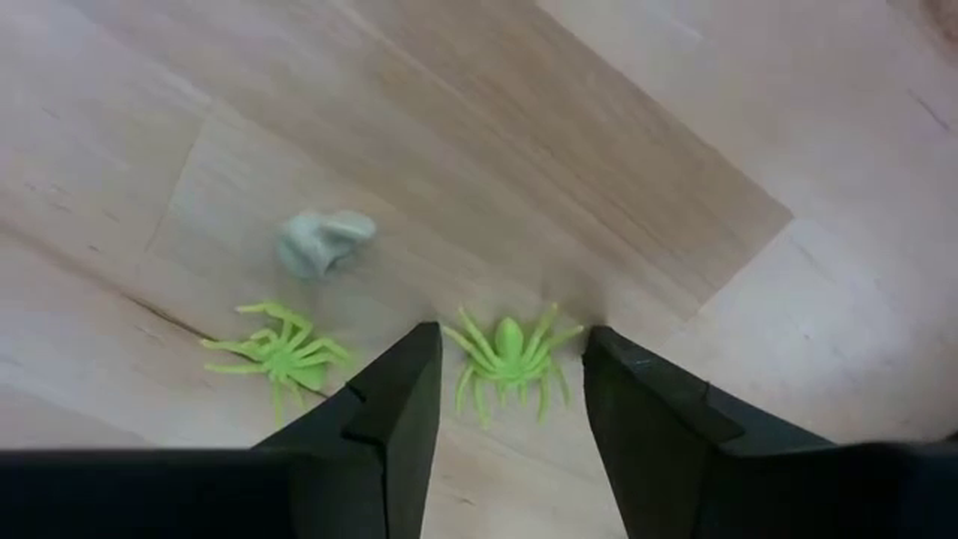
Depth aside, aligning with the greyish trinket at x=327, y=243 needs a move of 0.04m left and 0.03m up.
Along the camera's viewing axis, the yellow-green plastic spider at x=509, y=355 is 0.11m out.
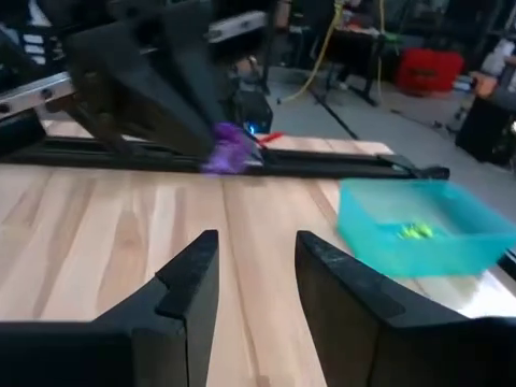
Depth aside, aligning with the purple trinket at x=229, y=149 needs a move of 0.01m left and 0.02m up.
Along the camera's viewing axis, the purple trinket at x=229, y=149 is 0.15m out.
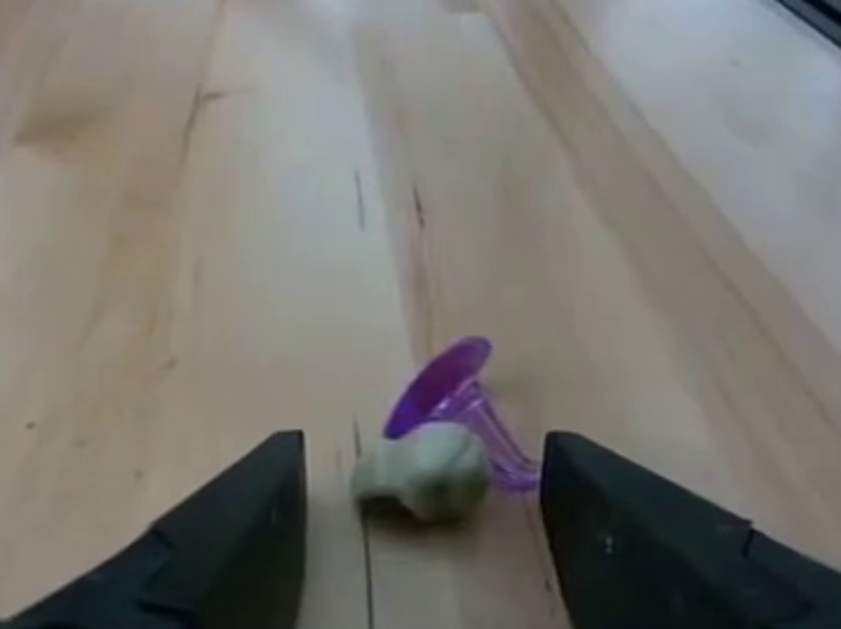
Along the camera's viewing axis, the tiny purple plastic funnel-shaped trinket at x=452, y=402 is 0.11m out.
